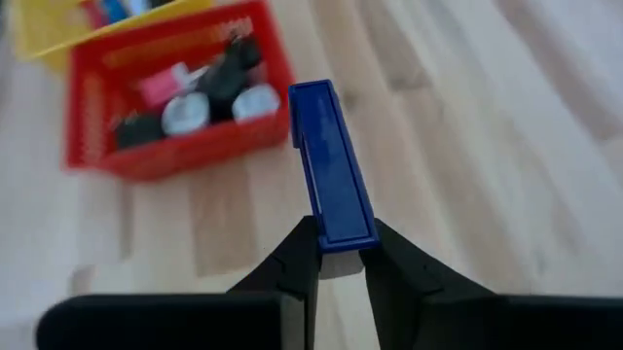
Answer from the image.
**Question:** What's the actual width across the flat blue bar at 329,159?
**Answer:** 1.5cm.

